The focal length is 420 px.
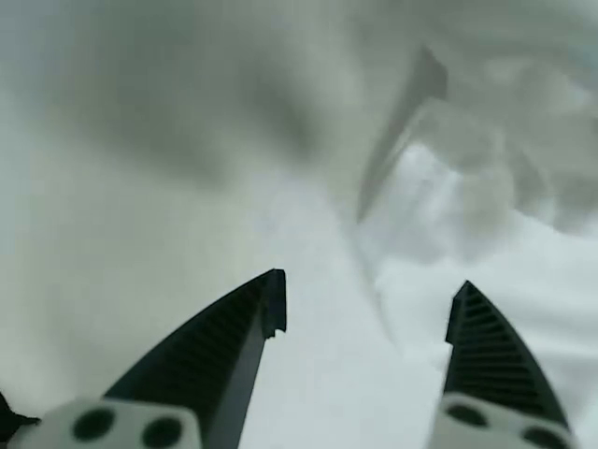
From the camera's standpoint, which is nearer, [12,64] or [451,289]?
[12,64]

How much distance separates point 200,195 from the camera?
151mm

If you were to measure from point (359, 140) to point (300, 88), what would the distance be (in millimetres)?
24

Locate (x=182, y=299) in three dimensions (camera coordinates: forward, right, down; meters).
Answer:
(0.176, -0.052, 0.031)

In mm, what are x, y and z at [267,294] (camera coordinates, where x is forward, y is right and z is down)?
(123, -12, 20)

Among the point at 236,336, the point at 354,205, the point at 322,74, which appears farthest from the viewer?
the point at 354,205

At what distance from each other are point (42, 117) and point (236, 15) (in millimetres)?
74

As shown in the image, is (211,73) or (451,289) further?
(451,289)

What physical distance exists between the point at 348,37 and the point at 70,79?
86 mm

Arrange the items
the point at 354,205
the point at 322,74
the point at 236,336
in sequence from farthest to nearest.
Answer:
the point at 354,205 → the point at 322,74 → the point at 236,336

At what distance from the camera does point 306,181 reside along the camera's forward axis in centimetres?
14.5

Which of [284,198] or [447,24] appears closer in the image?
[447,24]

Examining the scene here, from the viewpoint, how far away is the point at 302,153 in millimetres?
139

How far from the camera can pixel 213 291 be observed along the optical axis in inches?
6.79

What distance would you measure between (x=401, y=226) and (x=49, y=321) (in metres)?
0.16

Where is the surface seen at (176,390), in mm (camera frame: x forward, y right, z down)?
(84, -26, 33)

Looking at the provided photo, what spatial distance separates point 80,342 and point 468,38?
0.645 ft

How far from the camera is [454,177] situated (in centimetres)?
13.9

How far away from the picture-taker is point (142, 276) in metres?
0.17

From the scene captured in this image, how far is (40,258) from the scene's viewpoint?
17.0 cm

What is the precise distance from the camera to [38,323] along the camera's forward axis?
0.19 m

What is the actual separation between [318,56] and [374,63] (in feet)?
0.05

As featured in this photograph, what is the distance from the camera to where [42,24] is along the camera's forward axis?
0.12 meters
